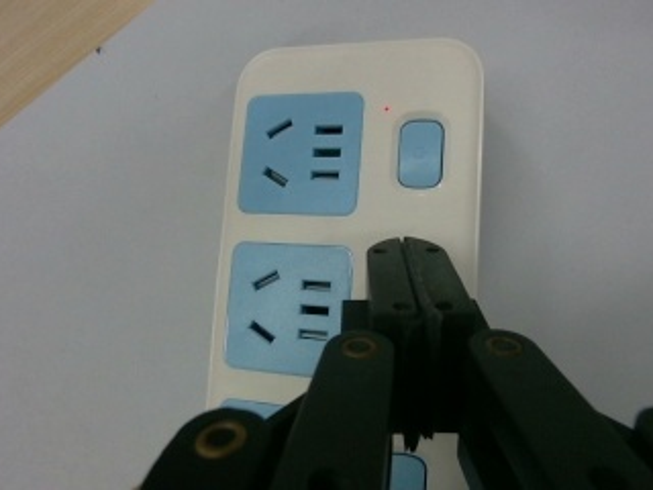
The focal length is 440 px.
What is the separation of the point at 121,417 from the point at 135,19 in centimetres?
15.7

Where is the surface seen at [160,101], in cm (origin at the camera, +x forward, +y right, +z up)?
(17.9, -6.4, 5.6)

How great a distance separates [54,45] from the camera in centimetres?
23.2

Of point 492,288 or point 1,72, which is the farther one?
point 1,72

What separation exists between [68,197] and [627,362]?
20.7 centimetres

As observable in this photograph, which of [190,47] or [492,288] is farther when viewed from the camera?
[190,47]

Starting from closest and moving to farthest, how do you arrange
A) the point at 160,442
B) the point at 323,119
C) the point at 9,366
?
the point at 323,119, the point at 160,442, the point at 9,366

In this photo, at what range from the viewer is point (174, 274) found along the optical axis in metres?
0.166

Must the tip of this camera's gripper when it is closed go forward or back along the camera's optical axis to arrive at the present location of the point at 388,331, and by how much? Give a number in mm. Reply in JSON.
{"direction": "back", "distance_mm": 36}

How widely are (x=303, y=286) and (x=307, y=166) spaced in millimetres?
33

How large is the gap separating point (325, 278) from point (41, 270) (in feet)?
0.429

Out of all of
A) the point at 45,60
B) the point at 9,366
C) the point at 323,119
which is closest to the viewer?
the point at 323,119

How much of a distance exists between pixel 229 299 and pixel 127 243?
0.233ft

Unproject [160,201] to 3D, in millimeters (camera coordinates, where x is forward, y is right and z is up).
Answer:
(172, -62, 16)

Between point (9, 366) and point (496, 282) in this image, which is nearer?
point (496, 282)

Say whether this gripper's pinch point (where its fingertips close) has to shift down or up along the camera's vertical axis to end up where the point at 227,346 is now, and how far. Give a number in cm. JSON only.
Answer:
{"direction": "down", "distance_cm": 2.0}

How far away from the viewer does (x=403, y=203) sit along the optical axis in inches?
4.46

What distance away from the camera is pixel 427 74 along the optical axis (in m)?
0.116

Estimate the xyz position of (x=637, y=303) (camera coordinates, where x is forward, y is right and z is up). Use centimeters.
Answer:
(11.9, 8.9, -1.7)

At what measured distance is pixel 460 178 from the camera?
0.361 feet

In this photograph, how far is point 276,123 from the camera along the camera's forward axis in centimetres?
12.7

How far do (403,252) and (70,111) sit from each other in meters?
0.163

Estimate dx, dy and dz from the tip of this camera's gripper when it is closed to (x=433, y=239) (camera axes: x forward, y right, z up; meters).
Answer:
(-0.002, 0.007, 0.009)

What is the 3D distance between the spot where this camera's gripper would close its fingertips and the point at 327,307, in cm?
2.2

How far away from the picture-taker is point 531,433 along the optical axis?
51mm

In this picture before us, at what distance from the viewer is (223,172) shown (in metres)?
0.166

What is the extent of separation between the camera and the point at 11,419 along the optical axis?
17.9 cm
